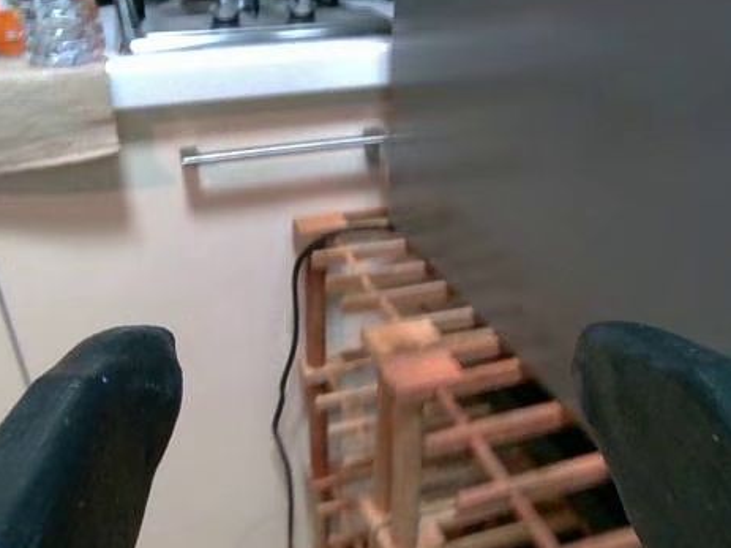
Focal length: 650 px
extra camera distance the spot at <368, 191> compared to the spot at <168, 111> ... 11.3 centimeters
distance camera to the gas stove at <234, 2> ... 65.5 centimeters
which nearer the counter at <242, 75> vs the spot at <681, 537> ... the spot at <681, 537>
spatial distance the gas stove at <234, 2> to the counter at <242, 75> ... 13.5 centimeters
range to the spot at <127, 226> ... 60.3 centimeters
the spot at <392, 291> distance to camera ... 54.8 centimeters
the spot at <49, 209> observed depth ... 57.2 centimeters
